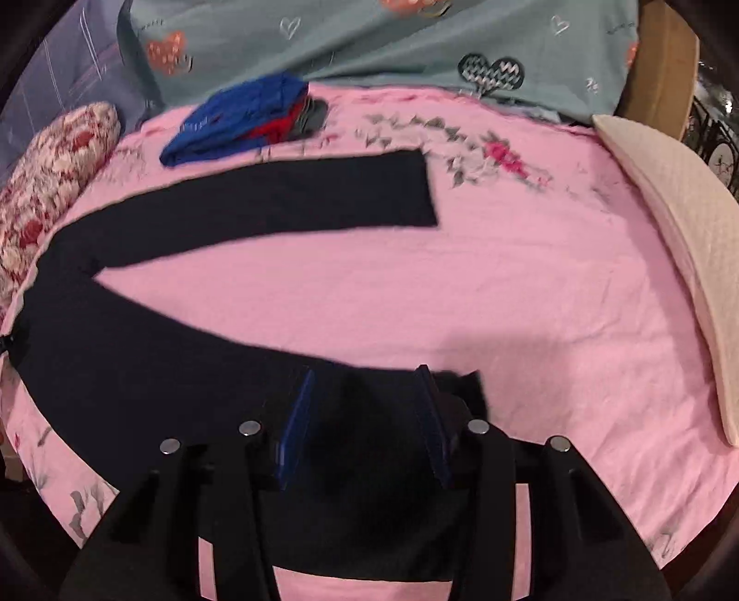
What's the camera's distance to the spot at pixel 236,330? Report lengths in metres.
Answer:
approx. 0.189 m
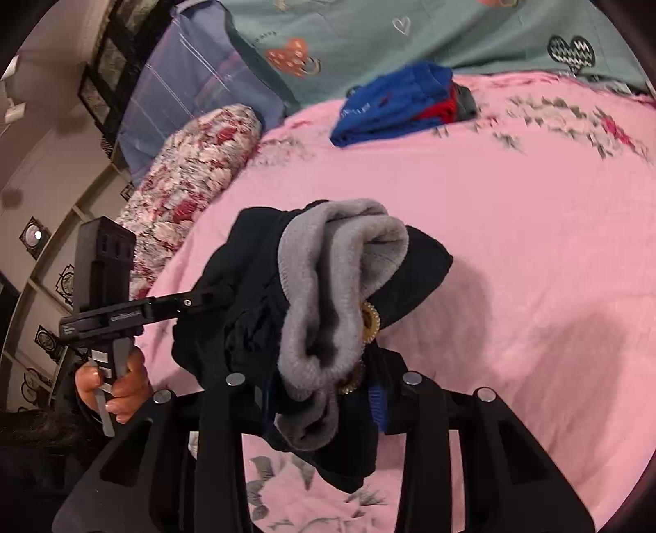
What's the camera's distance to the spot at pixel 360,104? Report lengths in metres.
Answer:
approx. 0.395 m
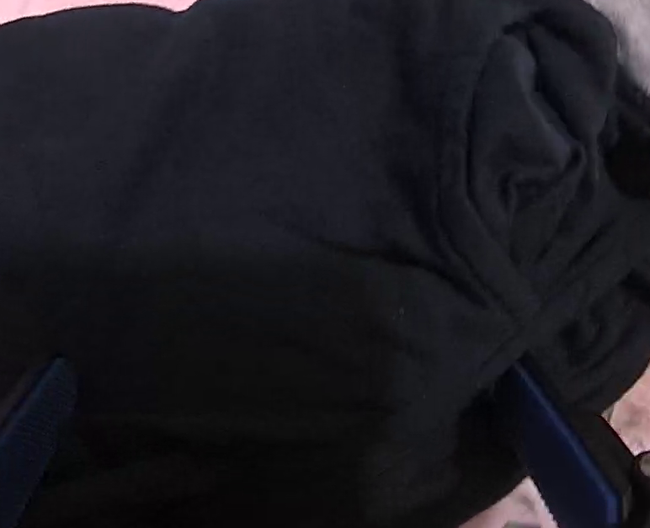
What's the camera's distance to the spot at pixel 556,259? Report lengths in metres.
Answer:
approx. 0.108 m
